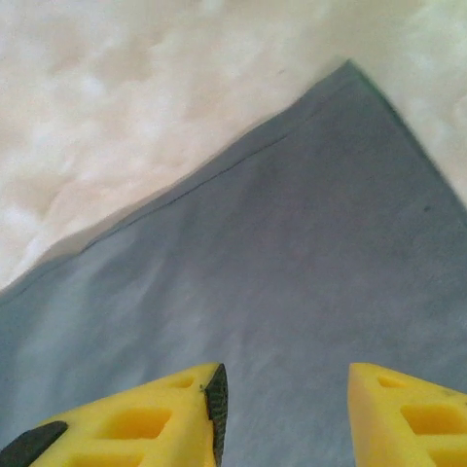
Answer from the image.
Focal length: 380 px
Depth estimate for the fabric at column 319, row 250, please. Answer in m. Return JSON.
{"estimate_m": 0.17}
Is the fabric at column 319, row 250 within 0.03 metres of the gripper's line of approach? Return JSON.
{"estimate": true}
